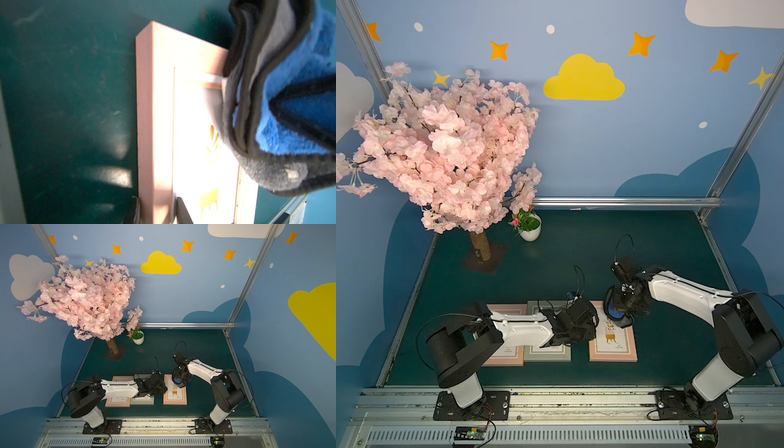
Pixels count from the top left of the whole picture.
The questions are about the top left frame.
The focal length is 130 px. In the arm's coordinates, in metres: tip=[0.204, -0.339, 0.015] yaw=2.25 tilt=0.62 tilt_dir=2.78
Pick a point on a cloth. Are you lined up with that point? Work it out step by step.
Cloth: pixel (291, 110)
Going straight down, the gripper lands at: (154, 188)
Offset right in the picture ≈ 0.088 m
Offset up in the picture ≈ 0.053 m
Picture right, in the arm's axes = (cos(yaw), sin(yaw)) = (cos(2.25), sin(2.25)) = (-0.628, 0.778)
Picture up, in the arm's axes = (-sin(yaw), cos(yaw)) = (-0.778, -0.628)
Move = offset right · picture right + offset up · picture up = 0.088 · (-0.628, 0.778) + 0.053 · (-0.778, -0.628) = (-0.096, 0.035) m
Target = tip + move = (0.204, -0.339) + (-0.096, 0.035) = (0.108, -0.304) m
Distance to move = √((-0.096)² + 0.035²) = 0.102 m
Lined up (within 0.02 m)? 0.102 ≥ 0.02, so no
